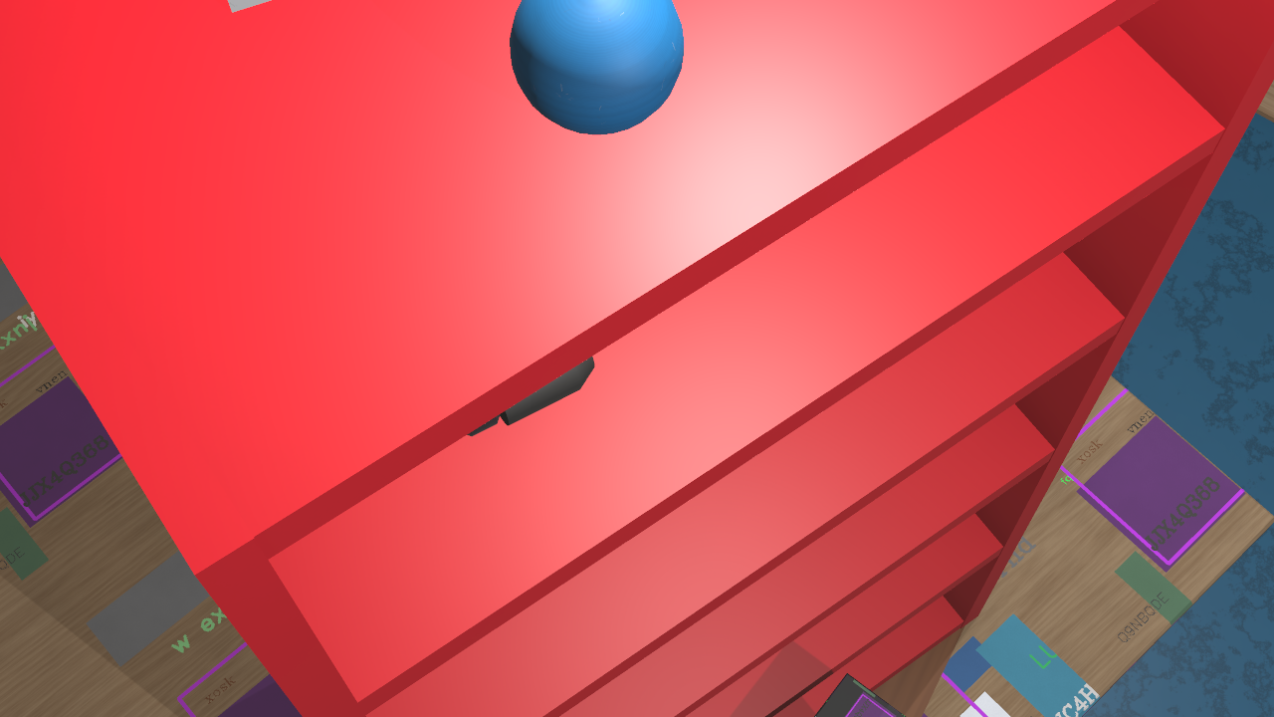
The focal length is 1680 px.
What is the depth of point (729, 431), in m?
0.51
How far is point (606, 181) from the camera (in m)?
0.39
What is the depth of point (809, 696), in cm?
101.7
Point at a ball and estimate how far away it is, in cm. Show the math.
Position in the image: (596, 60)
Edges: (513, 67), (681, 67)
Size in the image = 681 - 513 = 168 px
Physical size ≈ 3.8 cm
Distance from the camera = focal length × physical size / size in the image = 1680 × 3.8 / 168 = 38.0 cm
